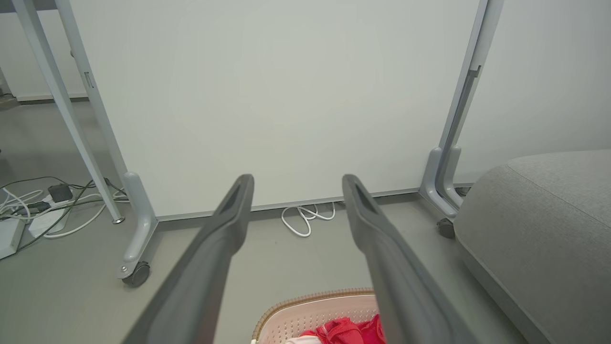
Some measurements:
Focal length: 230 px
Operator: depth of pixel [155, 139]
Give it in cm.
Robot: It's roughly 61.7 centimetres from the lens.
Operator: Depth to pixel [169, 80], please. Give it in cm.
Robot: 55.7 centimetres from the camera.
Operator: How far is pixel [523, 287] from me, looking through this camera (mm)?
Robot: The depth is 431 millimetres.
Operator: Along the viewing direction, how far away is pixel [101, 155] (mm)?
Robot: 1238 millimetres, roughly.
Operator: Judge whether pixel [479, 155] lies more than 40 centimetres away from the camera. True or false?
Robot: True.
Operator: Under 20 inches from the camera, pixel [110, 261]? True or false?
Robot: False.
